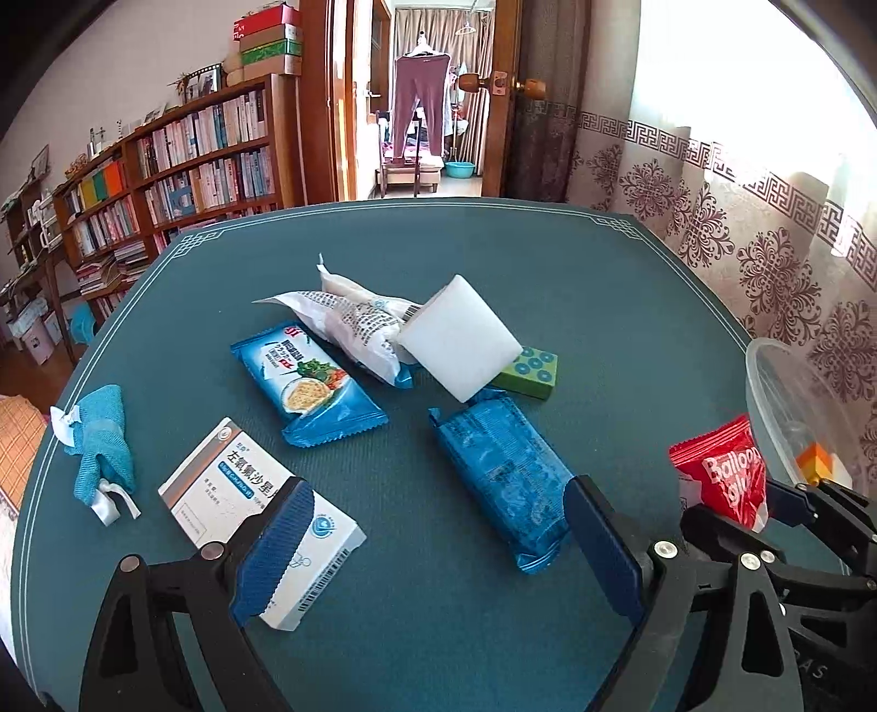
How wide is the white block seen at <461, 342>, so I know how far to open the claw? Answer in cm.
5.0 centimetres
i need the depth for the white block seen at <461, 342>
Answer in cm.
16.4 centimetres
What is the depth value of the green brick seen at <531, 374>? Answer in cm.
20.1 centimetres
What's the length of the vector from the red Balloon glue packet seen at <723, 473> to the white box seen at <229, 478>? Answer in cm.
22.6 centimetres
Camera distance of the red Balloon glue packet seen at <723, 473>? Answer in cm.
10.1 centimetres
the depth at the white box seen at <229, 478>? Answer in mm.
139 millimetres
